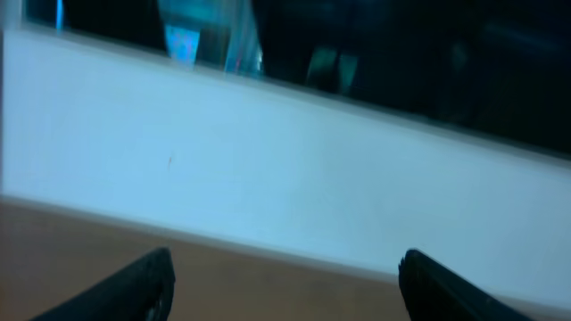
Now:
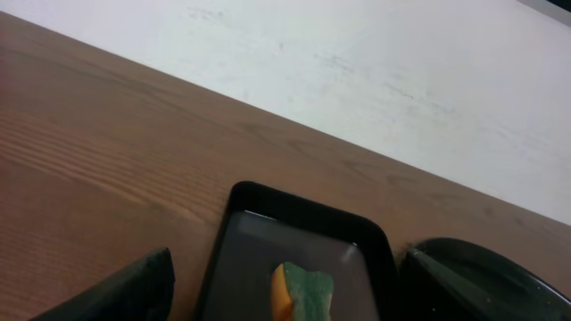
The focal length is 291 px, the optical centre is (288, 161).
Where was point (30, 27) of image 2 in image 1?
[27, 215]
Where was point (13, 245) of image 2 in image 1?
out of view
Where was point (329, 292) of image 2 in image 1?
out of view
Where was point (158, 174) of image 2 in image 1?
out of view
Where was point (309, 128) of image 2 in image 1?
[275, 262]
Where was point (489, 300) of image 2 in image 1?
on the gripper
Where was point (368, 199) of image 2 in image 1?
out of view
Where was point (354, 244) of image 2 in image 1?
out of view
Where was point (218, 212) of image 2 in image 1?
out of view
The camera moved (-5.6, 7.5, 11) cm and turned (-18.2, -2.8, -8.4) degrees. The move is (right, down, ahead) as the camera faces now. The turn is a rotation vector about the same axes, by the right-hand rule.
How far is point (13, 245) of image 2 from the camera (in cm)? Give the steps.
Match in image 1: out of view, so can't triangulate
Estimated depth: about 22.0 cm
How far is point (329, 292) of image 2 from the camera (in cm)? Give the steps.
Match in image 1: out of view, so can't triangulate
Estimated depth: about 25.7 cm
